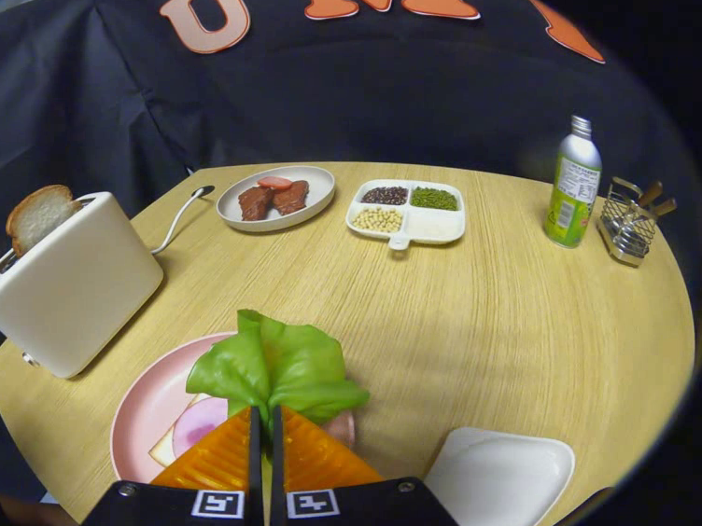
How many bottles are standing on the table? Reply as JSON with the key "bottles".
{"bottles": 1}
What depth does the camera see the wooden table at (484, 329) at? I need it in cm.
26.4
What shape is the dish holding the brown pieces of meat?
The dish is oval.
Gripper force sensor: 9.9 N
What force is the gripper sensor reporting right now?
It reads 9.9 N.
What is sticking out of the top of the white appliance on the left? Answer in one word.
Bread
